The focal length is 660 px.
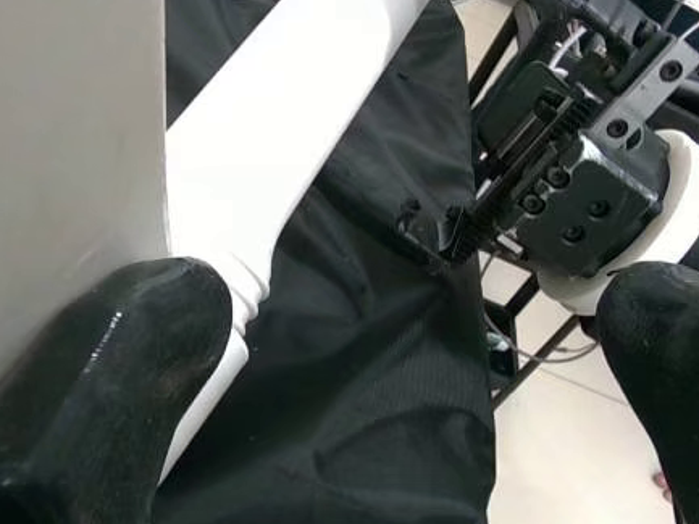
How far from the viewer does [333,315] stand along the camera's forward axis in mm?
226

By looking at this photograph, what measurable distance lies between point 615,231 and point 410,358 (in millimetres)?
79

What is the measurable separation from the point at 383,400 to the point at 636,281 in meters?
0.123

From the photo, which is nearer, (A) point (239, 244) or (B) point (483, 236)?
(A) point (239, 244)

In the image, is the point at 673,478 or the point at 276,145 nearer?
the point at 673,478

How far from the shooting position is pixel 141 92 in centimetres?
7.1

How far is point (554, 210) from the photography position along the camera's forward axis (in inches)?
7.82

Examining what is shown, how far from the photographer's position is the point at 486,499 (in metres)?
0.194

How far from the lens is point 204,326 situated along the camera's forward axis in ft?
0.288

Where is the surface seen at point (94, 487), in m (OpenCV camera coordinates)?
(-0.024, 0.021, 0.062)

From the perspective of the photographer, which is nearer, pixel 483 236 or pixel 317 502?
pixel 317 502

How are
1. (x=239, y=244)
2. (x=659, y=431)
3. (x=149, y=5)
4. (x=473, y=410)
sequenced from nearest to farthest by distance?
(x=149, y=5), (x=659, y=431), (x=239, y=244), (x=473, y=410)

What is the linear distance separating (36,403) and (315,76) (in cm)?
12.1

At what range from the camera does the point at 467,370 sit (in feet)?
0.762

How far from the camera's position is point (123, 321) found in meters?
0.069

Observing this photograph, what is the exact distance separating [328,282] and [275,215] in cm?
9.0

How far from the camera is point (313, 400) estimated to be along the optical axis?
0.194 meters

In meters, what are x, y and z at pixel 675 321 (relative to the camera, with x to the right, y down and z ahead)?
(0.041, 0.007, 0.082)

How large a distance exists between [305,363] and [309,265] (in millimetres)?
46

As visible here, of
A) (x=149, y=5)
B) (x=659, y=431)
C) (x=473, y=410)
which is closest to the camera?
(x=149, y=5)

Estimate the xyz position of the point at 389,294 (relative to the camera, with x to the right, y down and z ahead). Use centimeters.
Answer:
(1.5, 1.2, 24.5)

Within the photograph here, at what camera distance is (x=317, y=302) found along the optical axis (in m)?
0.227
